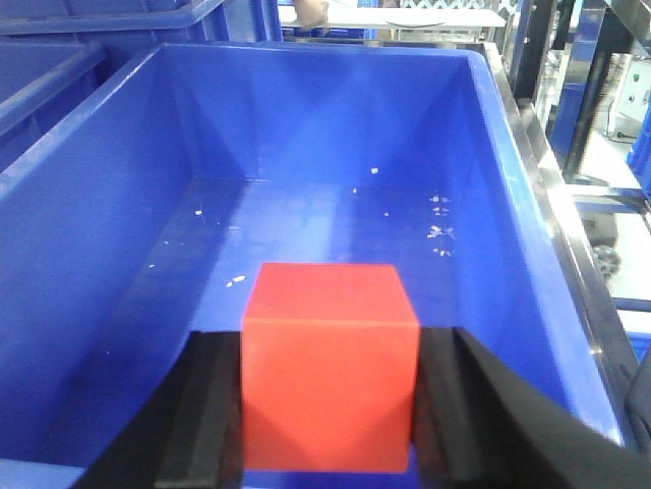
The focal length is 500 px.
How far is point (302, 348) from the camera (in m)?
0.100
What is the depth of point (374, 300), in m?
0.109
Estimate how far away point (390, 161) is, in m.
0.593
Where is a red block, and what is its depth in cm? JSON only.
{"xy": [332, 372], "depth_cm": 10.2}
